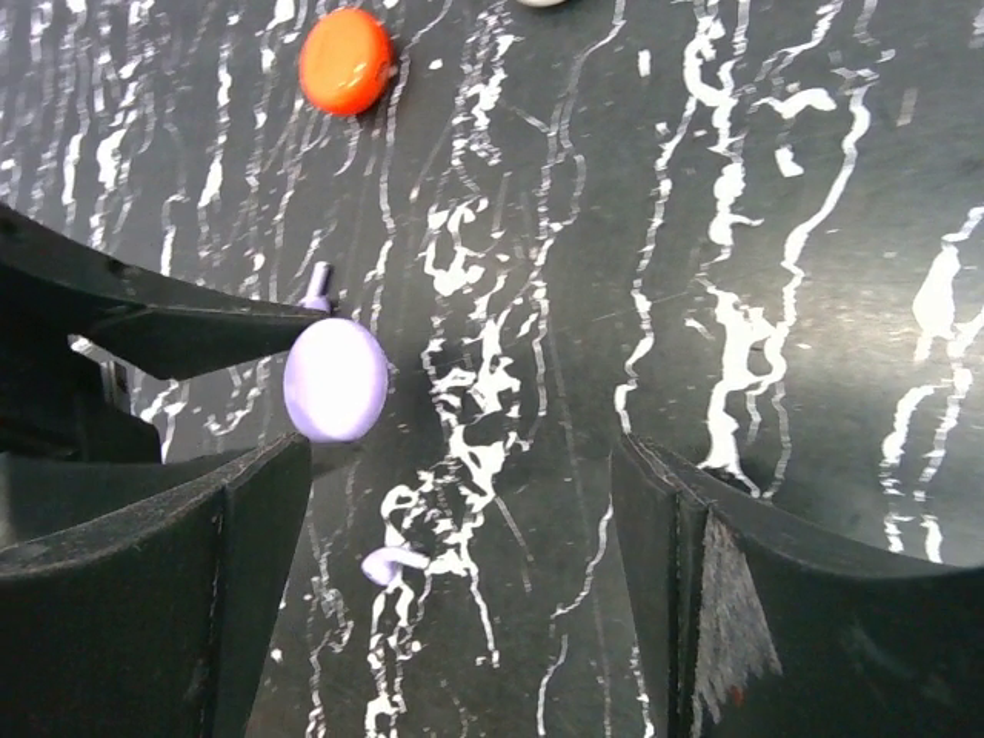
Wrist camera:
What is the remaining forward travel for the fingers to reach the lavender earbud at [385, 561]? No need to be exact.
Around 32 mm forward.
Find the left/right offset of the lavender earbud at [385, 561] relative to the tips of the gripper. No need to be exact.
Best guess: 42 mm left.
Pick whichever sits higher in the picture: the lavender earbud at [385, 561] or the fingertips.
The fingertips are higher in the picture.
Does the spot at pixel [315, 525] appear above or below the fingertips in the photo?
The spot at pixel [315, 525] appears below the fingertips in the photo.
